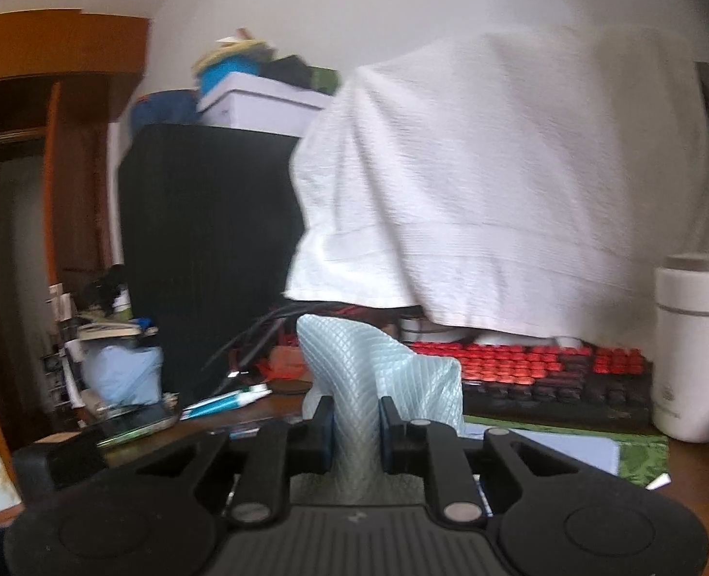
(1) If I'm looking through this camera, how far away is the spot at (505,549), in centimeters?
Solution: From the lens, the spot at (505,549) is about 4.2 centimeters away.
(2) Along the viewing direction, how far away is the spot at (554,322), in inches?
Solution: The spot at (554,322) lies at roughly 15.8 inches from the camera.
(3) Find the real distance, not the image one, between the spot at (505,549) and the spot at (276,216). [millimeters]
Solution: A straight line from the spot at (505,549) to the spot at (276,216) would be 521 millimeters long.
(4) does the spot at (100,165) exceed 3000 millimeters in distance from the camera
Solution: Nope.
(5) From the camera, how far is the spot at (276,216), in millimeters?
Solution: In this image, the depth of the spot at (276,216) is roughly 522 millimeters.
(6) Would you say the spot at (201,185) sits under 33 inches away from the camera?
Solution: Yep.
